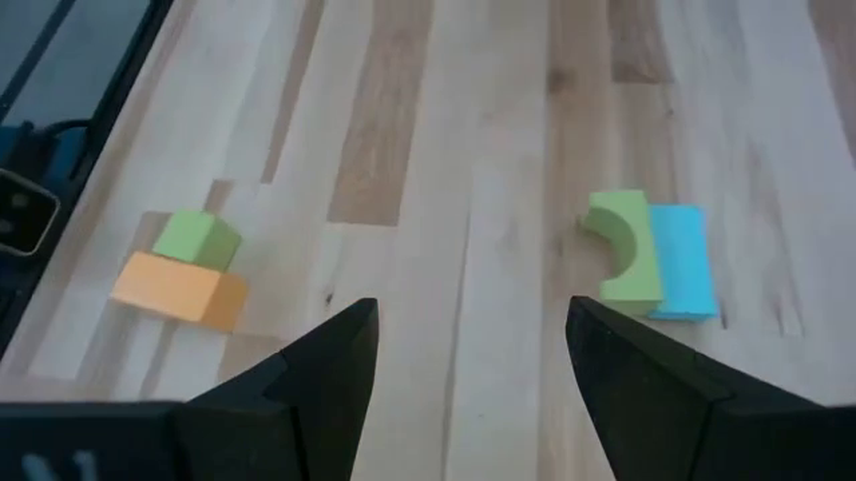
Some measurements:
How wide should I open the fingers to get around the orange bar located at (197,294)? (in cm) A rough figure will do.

About 3 centimetres across.

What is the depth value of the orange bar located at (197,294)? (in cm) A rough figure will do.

Around 23 centimetres.

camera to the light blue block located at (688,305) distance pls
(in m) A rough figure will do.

Around 0.22 metres.

